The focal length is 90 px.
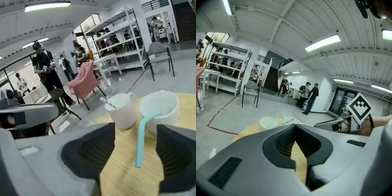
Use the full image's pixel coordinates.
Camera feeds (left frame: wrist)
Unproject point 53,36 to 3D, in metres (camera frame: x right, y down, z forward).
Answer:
(-2.940, -3.402, 4.947)

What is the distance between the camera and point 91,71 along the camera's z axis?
200.9 centimetres

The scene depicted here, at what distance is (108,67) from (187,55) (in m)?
2.890

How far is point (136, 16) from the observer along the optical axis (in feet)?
6.394

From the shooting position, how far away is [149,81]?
184.7 cm

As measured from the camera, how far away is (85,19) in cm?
351.8

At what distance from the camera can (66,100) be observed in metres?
2.845

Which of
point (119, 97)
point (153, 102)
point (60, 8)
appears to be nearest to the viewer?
point (153, 102)

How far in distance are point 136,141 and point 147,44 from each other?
3.069 meters

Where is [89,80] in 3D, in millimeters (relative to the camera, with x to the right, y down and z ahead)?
(-197, -366, 2039)

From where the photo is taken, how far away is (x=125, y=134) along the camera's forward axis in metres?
0.284

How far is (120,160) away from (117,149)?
0.035 meters

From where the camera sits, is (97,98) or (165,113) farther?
(97,98)

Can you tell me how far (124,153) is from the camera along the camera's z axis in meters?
0.237

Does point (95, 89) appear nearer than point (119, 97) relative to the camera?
No

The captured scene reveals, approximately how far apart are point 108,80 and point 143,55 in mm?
1560

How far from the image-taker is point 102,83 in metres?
3.176

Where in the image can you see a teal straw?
(141, 142)
